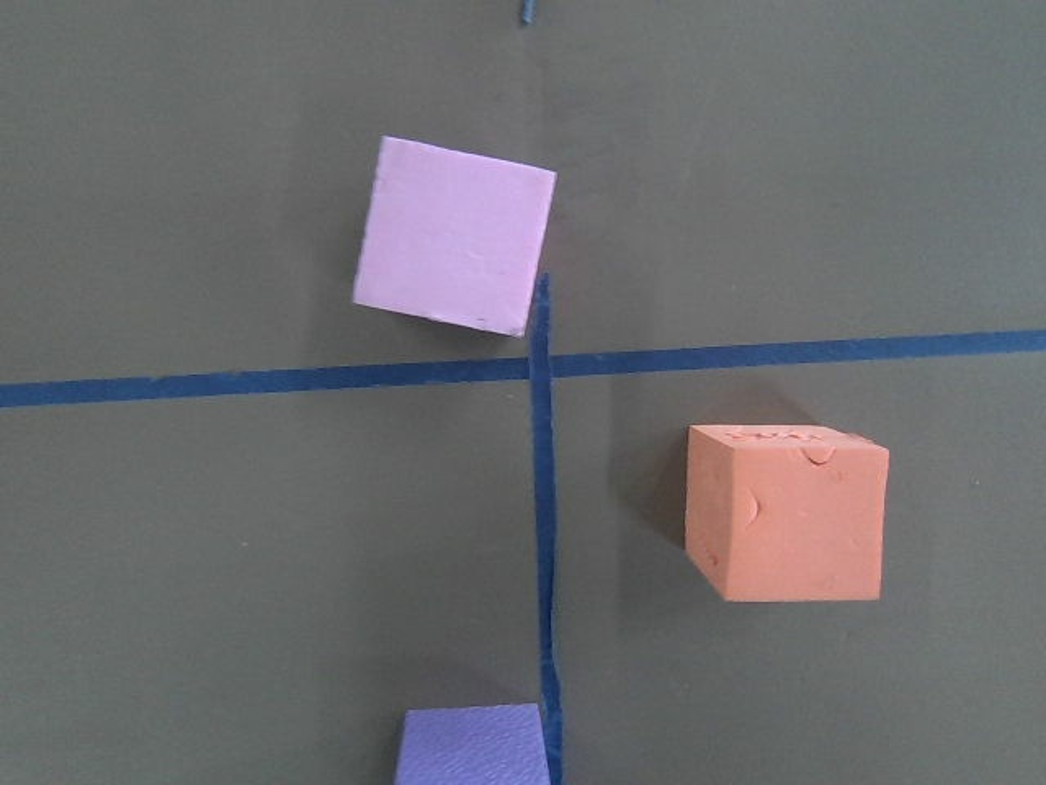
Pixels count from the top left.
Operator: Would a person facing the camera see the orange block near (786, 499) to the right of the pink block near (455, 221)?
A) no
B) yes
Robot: A) no
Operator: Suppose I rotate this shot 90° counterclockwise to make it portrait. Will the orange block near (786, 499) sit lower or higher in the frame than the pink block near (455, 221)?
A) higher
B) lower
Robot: A) higher
